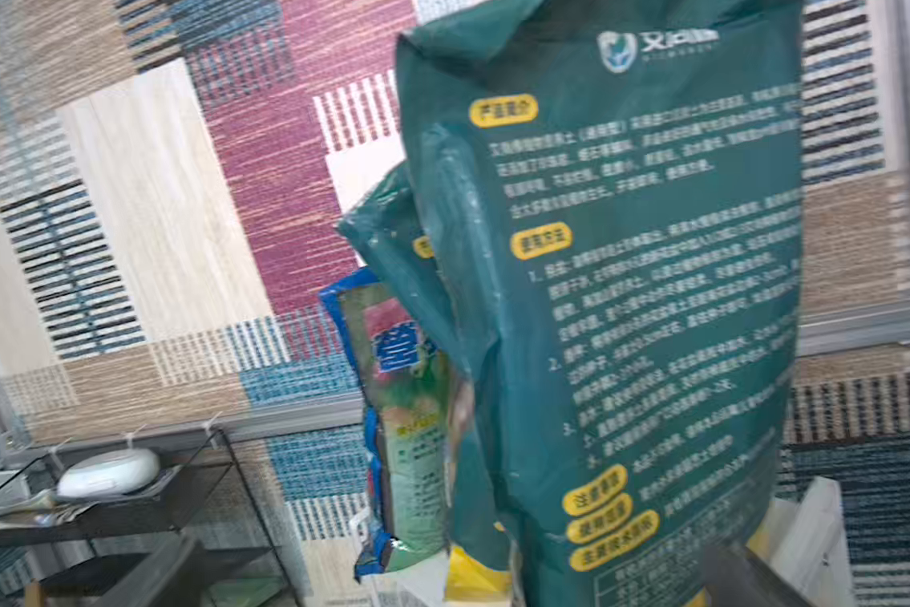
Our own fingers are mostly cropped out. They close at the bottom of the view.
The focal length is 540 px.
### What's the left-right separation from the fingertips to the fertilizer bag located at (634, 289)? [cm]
7.3 cm to the right

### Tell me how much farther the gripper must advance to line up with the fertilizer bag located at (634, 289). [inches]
5.3 in

